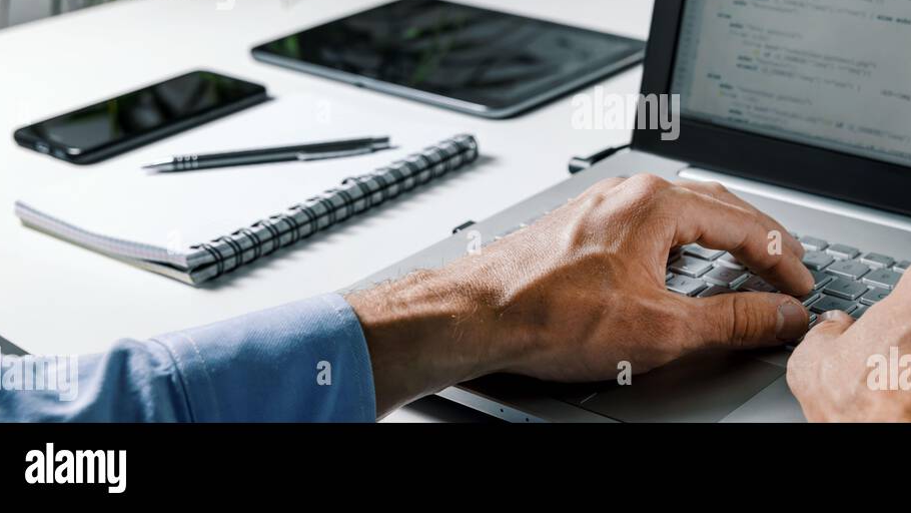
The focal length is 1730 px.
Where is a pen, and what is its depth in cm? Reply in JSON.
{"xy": [273, 155], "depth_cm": 87.7}
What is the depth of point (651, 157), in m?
0.85
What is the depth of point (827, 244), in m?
0.77
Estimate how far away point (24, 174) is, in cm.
88.5
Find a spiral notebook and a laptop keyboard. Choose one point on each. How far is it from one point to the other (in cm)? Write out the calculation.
Spiral notebook: at (242, 194), depth ≈ 83.8 cm
Laptop keyboard: at (881, 273), depth ≈ 74.7 cm
Gap in the image plane ≈ 29.9 cm
Depth gap = 83.8 - 74.7 = 9.1 cm
Straight-line distance = √(gap in the image plane² + depth gap²) = √(29.9² + 9.1²) = 31.3 cm
